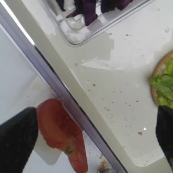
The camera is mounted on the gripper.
The upright tomato slice at (61, 133) appears at a camera distance of 18 cm.
The z-distance from the camera to the surface at (101, 35) is 19 cm.
The distance from the camera to the surface at (85, 166) is 19 cm.
Looking through the camera, the surface at (24, 138) is about 9 cm away.
